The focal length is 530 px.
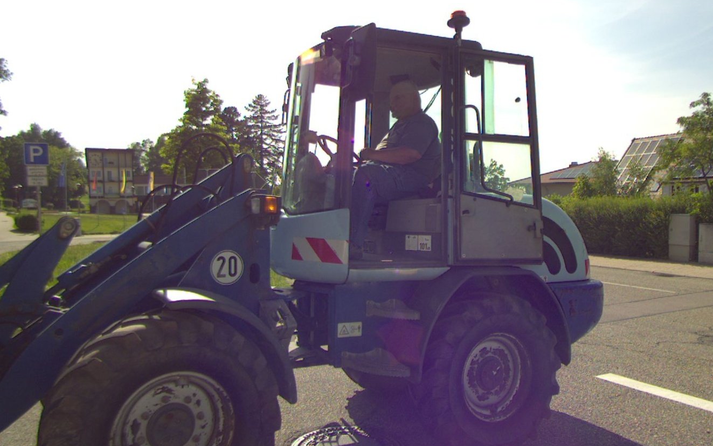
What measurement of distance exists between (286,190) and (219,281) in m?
0.67

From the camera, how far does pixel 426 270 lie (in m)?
3.41

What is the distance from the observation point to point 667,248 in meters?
17.3

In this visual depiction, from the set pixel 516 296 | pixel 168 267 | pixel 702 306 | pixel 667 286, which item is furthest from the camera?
pixel 667 286

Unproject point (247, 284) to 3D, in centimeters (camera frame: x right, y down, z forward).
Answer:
(-65, 35, 318)

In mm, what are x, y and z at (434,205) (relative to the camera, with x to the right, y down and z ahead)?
(534, -115, 3613)

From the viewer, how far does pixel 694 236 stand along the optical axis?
16.3 m

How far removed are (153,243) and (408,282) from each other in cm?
164

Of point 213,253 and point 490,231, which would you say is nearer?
point 213,253

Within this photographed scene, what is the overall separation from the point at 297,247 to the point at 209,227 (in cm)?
72

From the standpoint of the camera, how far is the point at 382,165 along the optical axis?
366 cm

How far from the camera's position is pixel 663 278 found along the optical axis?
42.1ft

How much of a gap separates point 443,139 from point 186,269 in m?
1.93

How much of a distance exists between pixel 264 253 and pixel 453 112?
1542 millimetres

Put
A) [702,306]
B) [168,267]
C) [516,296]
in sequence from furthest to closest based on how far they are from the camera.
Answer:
[702,306] → [516,296] → [168,267]

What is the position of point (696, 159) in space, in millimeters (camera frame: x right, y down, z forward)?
(11397, -2048, 17238)

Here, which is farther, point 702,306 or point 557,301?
point 702,306

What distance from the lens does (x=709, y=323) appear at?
24.5 feet

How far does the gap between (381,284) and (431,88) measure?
1543 mm

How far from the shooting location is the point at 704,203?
16.4m

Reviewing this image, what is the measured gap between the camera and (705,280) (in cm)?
1223

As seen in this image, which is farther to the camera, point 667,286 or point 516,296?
point 667,286

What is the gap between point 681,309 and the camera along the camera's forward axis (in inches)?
337
